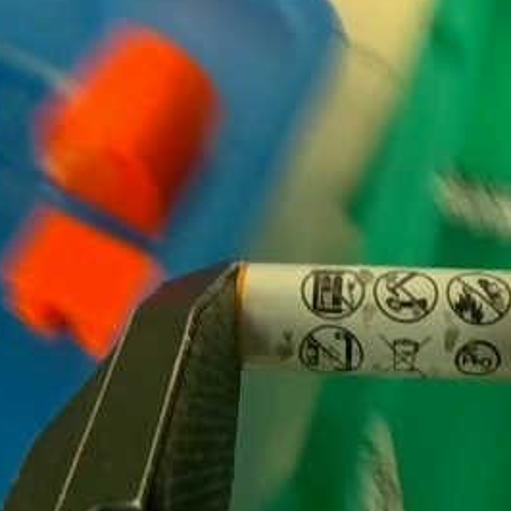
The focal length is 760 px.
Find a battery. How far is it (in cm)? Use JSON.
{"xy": [437, 321], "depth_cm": 9.2}
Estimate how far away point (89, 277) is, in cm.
17.7
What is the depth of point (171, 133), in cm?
18.4
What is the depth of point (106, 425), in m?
0.064
